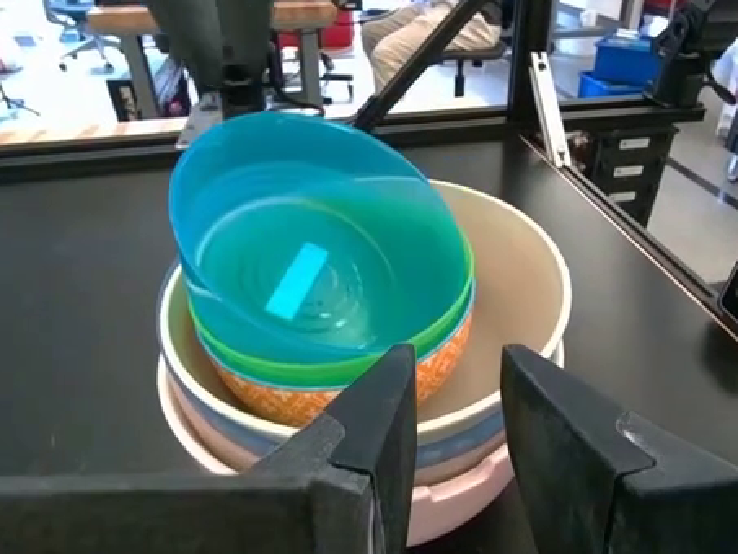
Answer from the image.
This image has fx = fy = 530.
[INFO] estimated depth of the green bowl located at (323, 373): 17.9 cm
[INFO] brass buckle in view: false
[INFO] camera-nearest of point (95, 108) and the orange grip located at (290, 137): not in view
